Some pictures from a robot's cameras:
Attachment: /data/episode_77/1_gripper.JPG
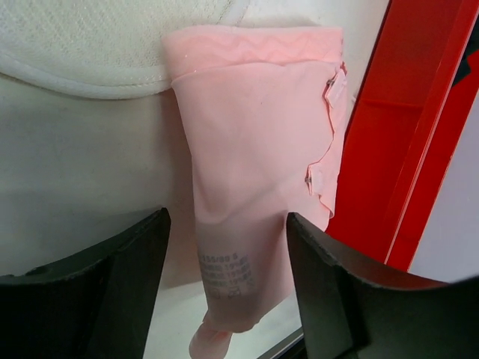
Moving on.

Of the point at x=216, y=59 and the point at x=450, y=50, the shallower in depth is the point at x=216, y=59.
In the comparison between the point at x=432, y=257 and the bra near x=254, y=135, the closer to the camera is the bra near x=254, y=135.
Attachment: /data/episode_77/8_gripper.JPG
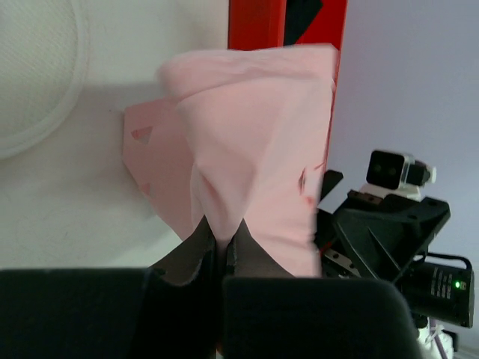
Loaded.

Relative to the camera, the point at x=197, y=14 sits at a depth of 12in.
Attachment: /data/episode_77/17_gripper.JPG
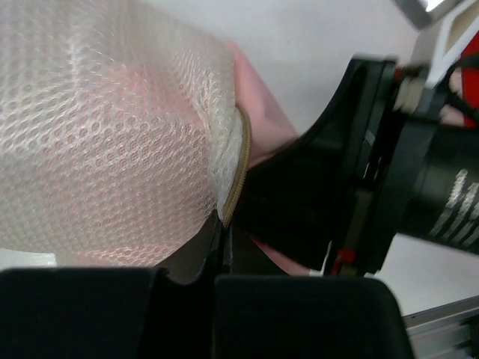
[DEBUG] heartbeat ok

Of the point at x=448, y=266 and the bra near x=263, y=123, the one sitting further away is the point at x=448, y=266.
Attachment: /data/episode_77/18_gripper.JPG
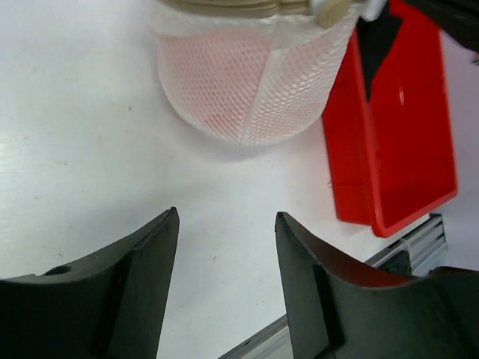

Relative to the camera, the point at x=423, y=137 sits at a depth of 22in.
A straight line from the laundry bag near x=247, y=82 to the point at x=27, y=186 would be 8in long.
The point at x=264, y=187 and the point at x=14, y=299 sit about 13in from each other.
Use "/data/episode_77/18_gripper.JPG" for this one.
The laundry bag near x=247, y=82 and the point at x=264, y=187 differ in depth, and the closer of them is the laundry bag near x=247, y=82.
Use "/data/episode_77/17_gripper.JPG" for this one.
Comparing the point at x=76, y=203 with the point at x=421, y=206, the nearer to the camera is the point at x=421, y=206.
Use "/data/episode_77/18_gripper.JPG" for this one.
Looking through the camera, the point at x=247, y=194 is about 14in away.
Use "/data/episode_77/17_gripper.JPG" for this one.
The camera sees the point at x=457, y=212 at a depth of 4in.
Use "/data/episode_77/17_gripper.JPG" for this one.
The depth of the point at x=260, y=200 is 6in.
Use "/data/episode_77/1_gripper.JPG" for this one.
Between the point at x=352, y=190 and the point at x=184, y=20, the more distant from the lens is the point at x=352, y=190.
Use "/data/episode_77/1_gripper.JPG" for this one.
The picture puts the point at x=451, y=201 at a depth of 21in.
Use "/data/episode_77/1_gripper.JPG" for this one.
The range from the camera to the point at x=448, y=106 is 18in.
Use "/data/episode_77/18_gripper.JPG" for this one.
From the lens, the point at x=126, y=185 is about 11in away.
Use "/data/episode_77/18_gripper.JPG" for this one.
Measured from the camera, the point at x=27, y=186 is 9in away.
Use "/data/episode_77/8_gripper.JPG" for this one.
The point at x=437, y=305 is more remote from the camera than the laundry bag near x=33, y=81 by 4in.
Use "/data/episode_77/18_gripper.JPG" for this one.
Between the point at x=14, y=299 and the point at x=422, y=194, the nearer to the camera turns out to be the point at x=14, y=299.
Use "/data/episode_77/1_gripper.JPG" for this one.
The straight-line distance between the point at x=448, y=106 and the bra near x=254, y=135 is 19in.
